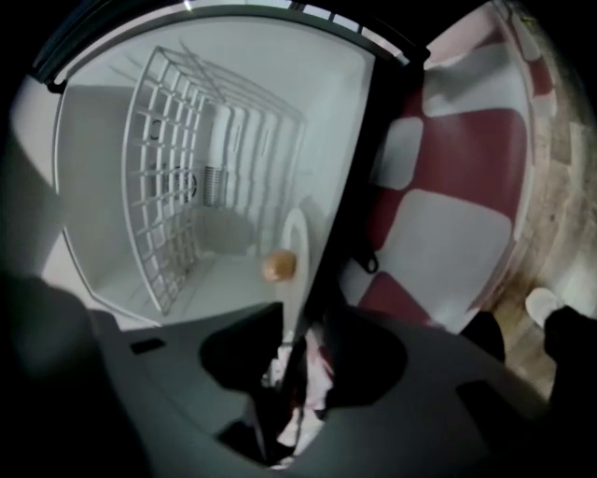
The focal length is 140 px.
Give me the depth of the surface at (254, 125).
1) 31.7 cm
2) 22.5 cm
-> 2) 22.5 cm
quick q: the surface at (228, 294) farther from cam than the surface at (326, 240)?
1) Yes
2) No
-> 1) Yes
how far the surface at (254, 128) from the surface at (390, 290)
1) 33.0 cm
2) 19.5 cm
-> 1) 33.0 cm
